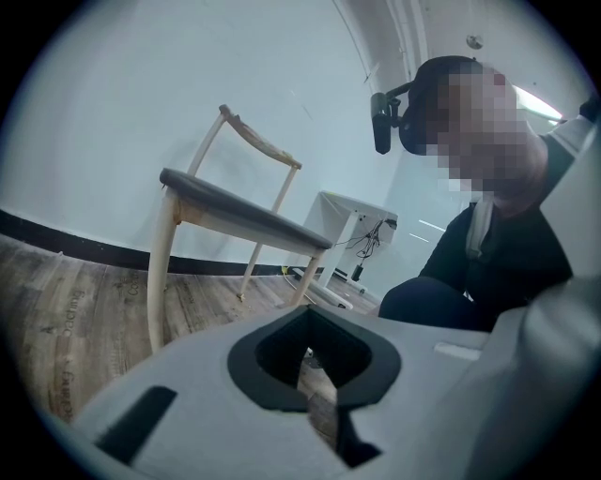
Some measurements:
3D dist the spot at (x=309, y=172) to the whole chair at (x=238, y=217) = 876mm.
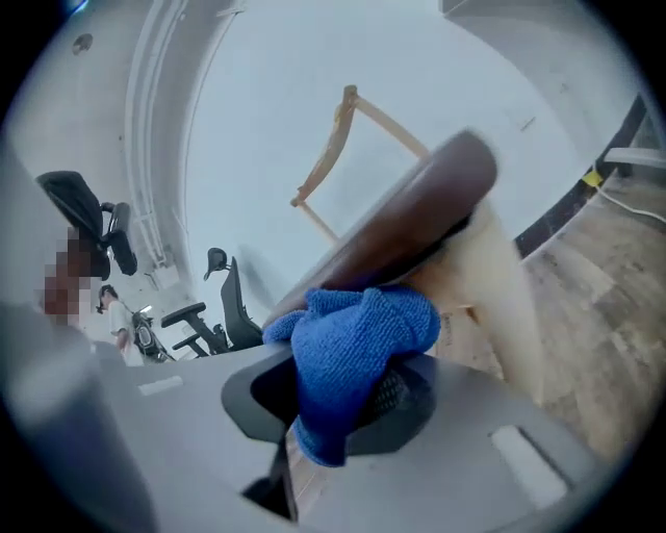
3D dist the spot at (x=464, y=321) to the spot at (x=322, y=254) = 636mm.
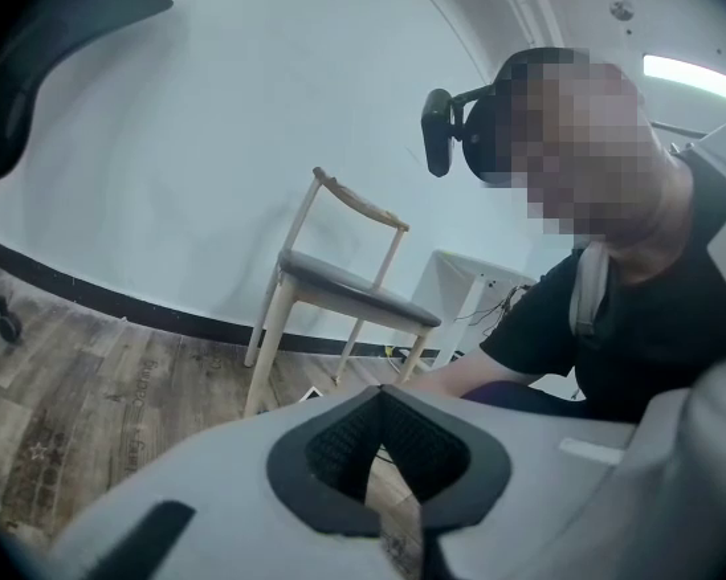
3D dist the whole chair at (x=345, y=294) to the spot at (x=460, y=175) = 1280mm.
